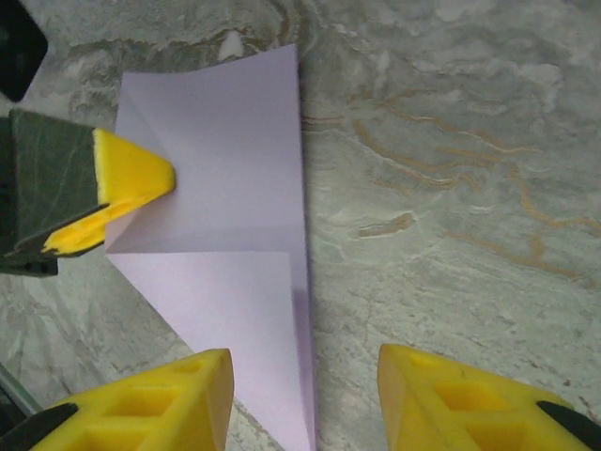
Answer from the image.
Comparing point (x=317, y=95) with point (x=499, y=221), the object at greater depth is point (x=317, y=95).
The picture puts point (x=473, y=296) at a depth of 12.8 centimeters.
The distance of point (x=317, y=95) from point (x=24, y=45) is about 15.5 centimeters.
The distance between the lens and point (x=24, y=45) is 18.8 centimeters.
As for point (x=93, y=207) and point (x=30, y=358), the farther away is point (x=30, y=358).
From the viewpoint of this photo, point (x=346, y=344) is 15.5 centimeters away.
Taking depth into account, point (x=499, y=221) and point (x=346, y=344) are 7.7 centimeters apart.
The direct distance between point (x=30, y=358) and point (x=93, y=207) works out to 29.1 centimeters.
